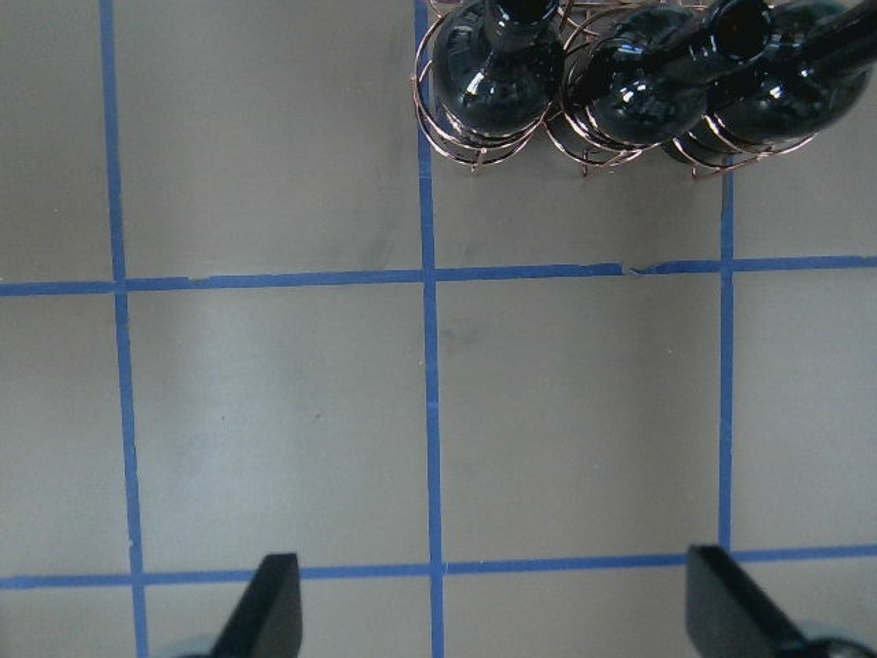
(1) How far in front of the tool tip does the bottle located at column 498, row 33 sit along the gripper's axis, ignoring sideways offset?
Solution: ~11.4 centimetres
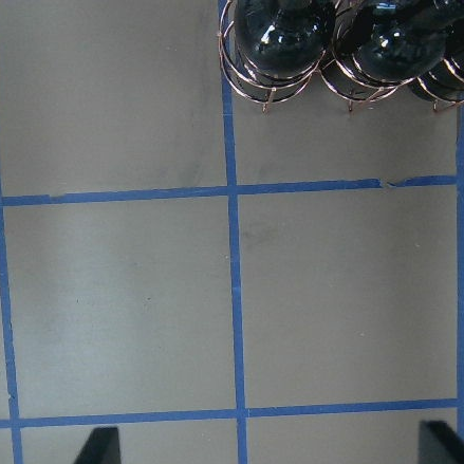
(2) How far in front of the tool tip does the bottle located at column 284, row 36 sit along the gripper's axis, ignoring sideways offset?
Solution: ~17.8 centimetres
